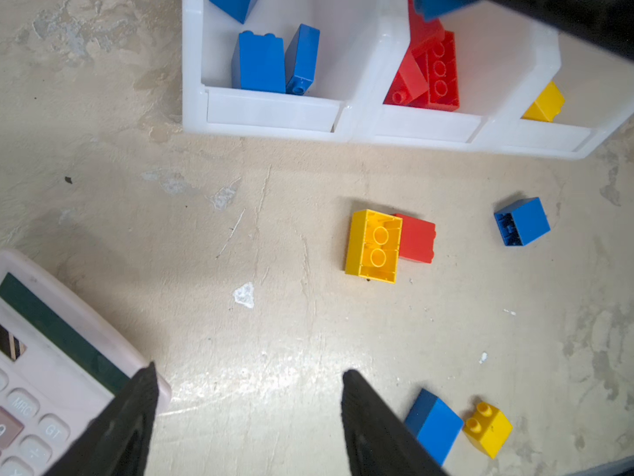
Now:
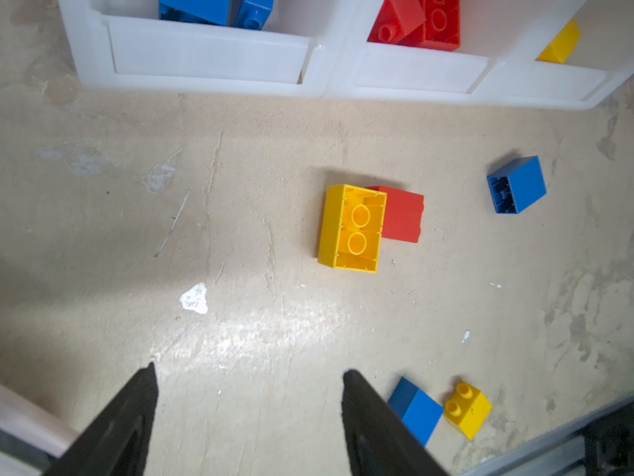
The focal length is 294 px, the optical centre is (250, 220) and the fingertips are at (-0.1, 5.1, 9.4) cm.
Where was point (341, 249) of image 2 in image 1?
[365, 262]
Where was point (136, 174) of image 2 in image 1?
[207, 194]
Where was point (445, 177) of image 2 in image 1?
[454, 211]
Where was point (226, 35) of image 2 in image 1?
[282, 99]
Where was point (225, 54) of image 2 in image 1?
[280, 111]
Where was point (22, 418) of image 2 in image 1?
[130, 355]
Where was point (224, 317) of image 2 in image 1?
[267, 312]
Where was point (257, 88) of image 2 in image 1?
[301, 135]
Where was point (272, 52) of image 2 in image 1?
[312, 110]
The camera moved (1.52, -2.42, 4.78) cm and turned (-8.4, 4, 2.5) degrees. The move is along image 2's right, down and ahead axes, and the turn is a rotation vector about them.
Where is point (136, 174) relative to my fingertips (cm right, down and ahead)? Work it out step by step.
Match in image 1: (207, 194)
Lens distortion: small
Corrected for the turn = (207, 194) rotated by (8.4, -4, -2.5) degrees = (182, 151)
Disparity in x = 182 - 136 = 46 px
Pixels from centre = 182 - 250 = -68 px
Depth = (focal length · move right - pixels from centre · move ahead) / disparity = (294 · 1.52 - (-68) · 4.78) / 46 = (446.88 - (-325.04)) / 46 = 771.92 / 46 = 16.8 cm
Right of the camera ≈ -6.5 cm
Down from the camera ≈ -2.4 cm
Offset = (right, down, depth) - fingertips = (-6.5, -2.4, 16.8) - (-0.1, 5.1, 9.4) = (-6.4, -7.5, 7.4) cm
Between the fingers? no
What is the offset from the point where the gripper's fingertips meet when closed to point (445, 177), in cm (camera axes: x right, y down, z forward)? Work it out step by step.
Match in image 1: (454, 211)
Lens distortion: small
Corrected for the turn = (454, 211) rotated by (8.4, -4, -2.5) degrees = (427, 160)
Disparity in x = 427 - 445 = -18 px
Pixels from centre = 427 - 250 = 177 px
Depth = (focal length · move right - pixels from centre · move ahead) / disparity = (294 · 1.52 - 177 · 4.78) / (-18) = (446.88 - 846.06) / (-18) = -399.18 / (-18) = 22.2 cm
Right of the camera ≈ 14.8 cm
Down from the camera ≈ -3.0 cm
Offset = (right, down, depth) - fingertips = (14.8, -3.0, 22.2) - (-0.1, 5.1, 9.4) = (14.9, -8.1, 12.8) cm
Between the fingers? no
